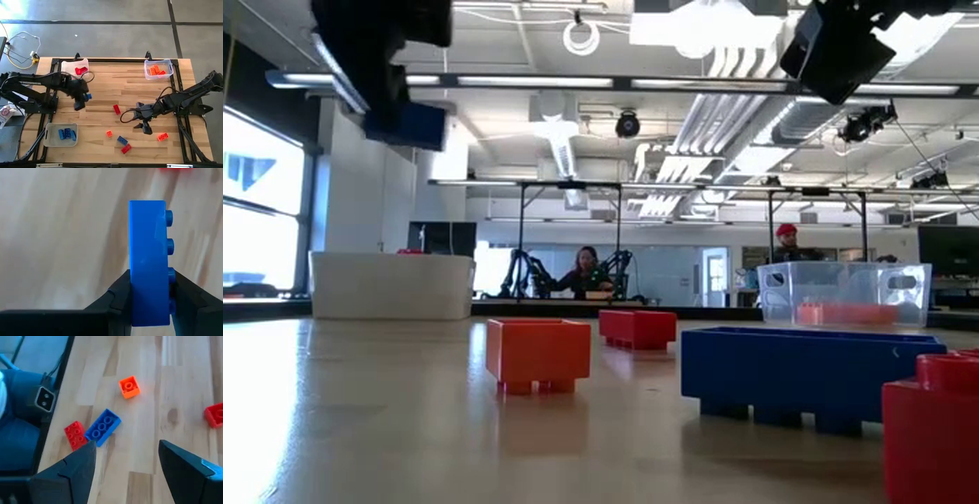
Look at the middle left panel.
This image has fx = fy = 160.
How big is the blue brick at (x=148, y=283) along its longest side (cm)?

6.4

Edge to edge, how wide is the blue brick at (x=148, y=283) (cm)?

2.0

